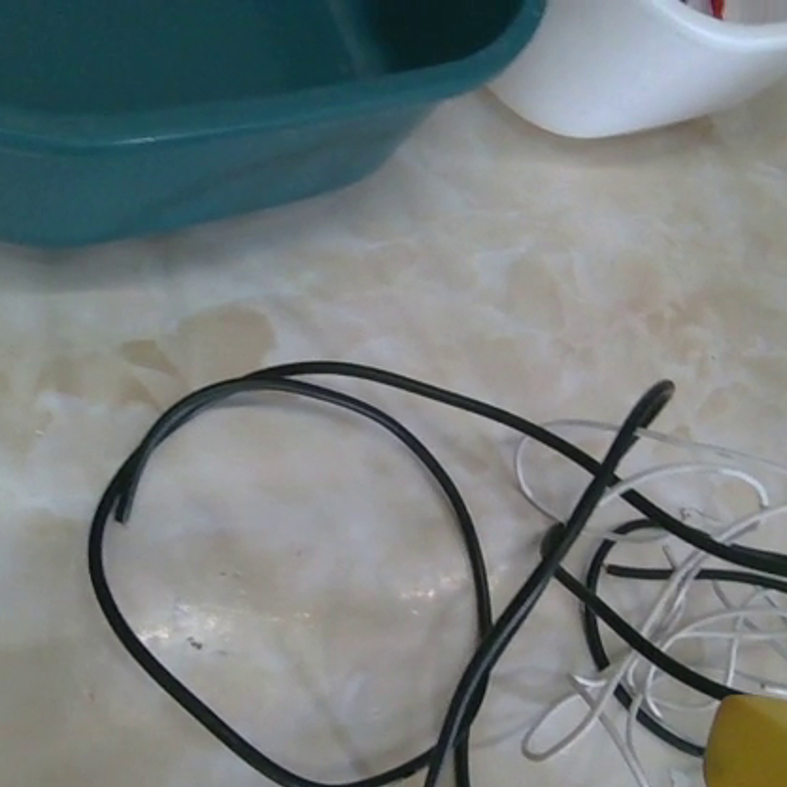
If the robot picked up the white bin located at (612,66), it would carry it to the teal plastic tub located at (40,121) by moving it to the left in the frame.
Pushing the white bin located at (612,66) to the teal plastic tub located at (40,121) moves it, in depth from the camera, closer
